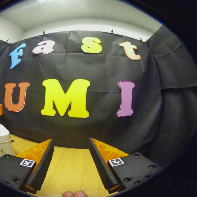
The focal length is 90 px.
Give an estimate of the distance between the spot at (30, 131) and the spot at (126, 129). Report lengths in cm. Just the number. 80.2
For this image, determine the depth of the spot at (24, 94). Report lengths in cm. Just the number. 49.9
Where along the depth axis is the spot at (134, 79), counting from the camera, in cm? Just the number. 69.9
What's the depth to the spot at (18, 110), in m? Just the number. 0.476
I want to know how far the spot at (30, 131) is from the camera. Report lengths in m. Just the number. 0.506
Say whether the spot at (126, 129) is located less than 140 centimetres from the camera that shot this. yes
